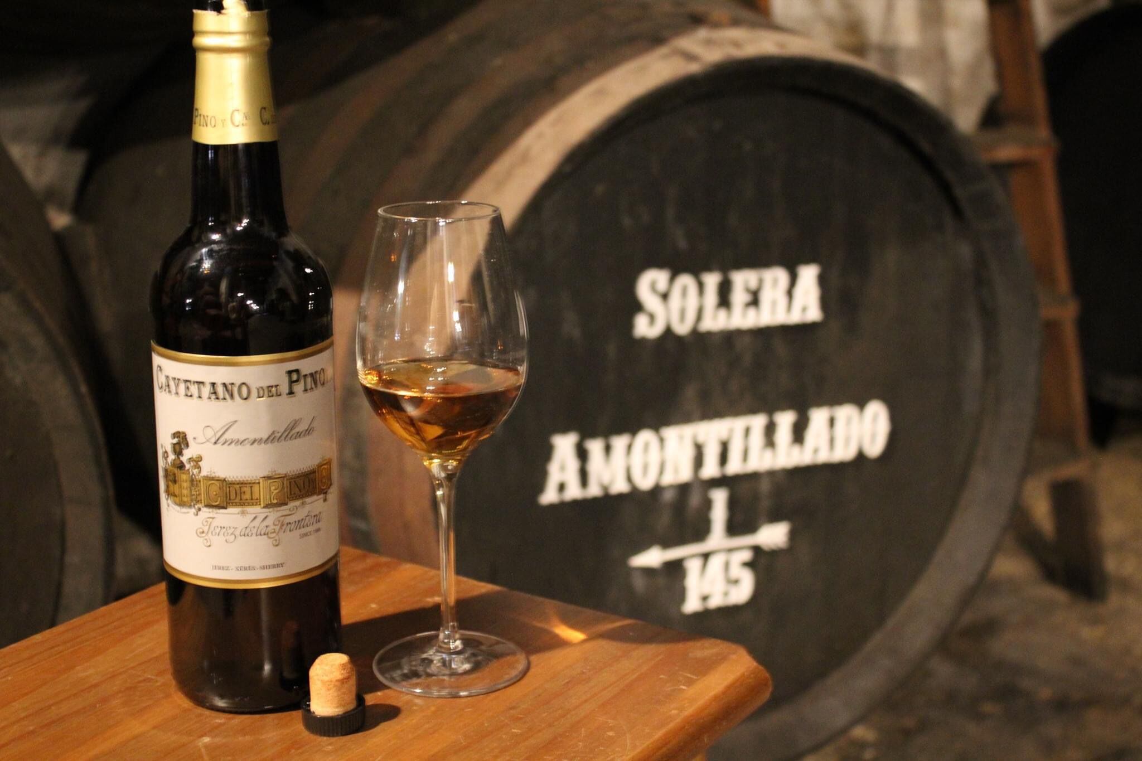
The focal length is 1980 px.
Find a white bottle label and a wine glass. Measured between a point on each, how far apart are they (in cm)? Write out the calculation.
White bottle label: pixel (247, 464), depth ≈ 85.9 cm
Wine glass: pixel (443, 400), depth ≈ 89.1 cm
Gap across the image ≈ 8.8 cm
Depth gap = 89.1 - 85.9 = 3.2 cm
Total distance = sqrt(gap across the image^2 + depth gap^2) = sqrt(8.8^2 + 3.2^2) = 9.4 cm
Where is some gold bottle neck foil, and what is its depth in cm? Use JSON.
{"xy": [232, 78], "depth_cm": 84.9}
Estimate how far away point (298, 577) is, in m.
0.878
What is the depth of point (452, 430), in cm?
90.3
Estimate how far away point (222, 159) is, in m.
0.873
